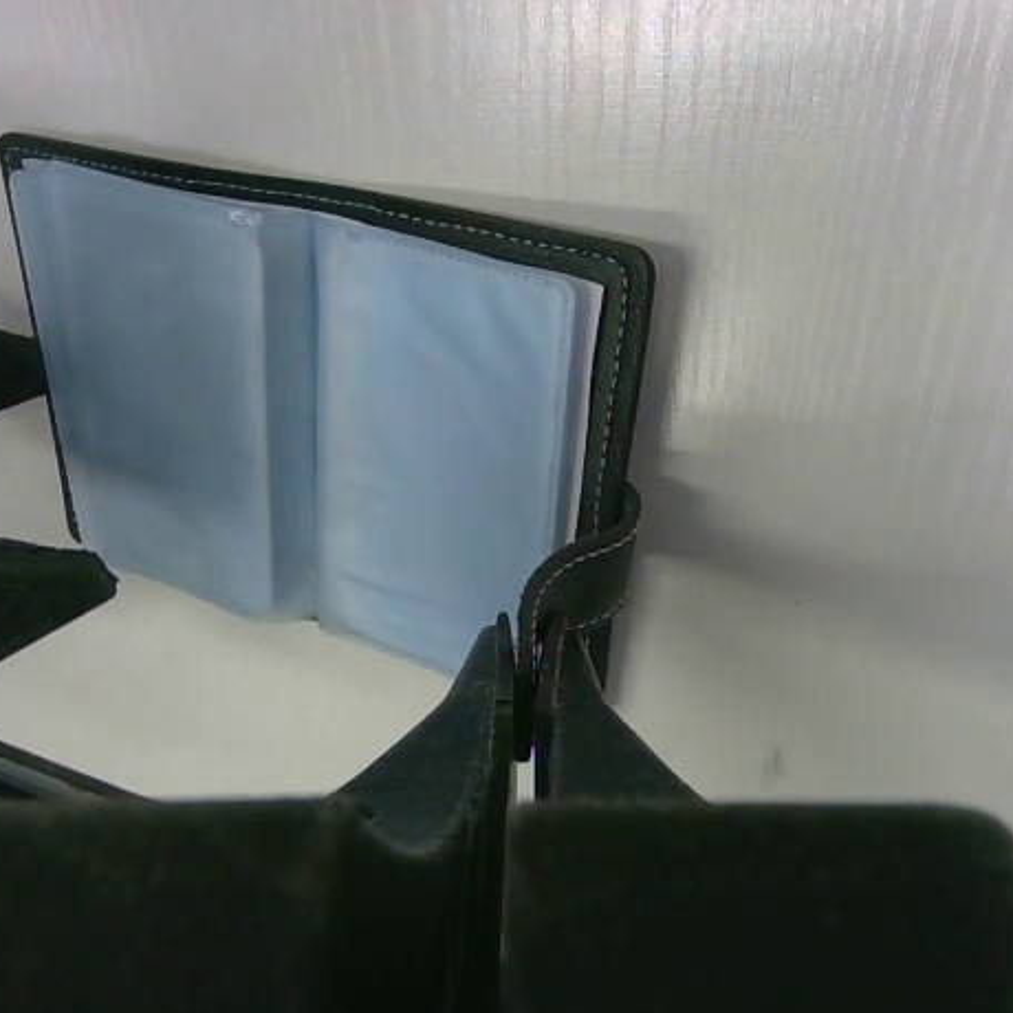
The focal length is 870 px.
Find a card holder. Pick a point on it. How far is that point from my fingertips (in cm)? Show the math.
Where the fingertips would meet: pixel (536, 648), depth ≈ 14.9 cm
Card holder: pixel (342, 406), depth ≈ 17.4 cm
Forward = object depth - fingertip depth = 17.4 - 14.9 = 2.5 cm
Right of the fingertips ≈ -4.0 cm
Down from the fingertips ≈ -4.5 cm
Total distance = √(forward² + right² + down²) = √(2.5² + (-4.0)² + (-4.5)²) = 6.5 cm
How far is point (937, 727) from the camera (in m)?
0.16
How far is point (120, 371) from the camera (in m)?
0.19
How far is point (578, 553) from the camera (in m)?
0.14
